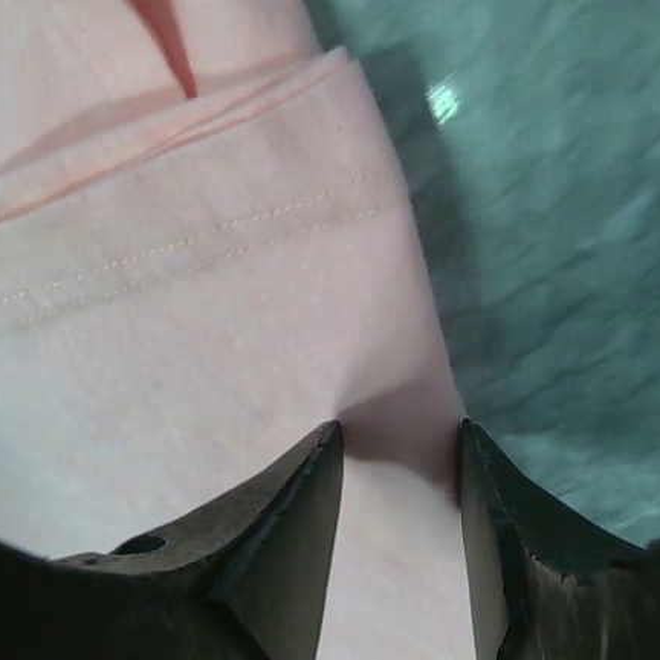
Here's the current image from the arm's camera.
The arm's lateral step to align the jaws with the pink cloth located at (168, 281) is 6.4 cm to the left.
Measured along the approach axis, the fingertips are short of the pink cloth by 4.0 cm.
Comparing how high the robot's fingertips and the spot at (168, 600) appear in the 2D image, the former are higher.
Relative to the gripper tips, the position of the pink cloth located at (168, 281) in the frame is higher.
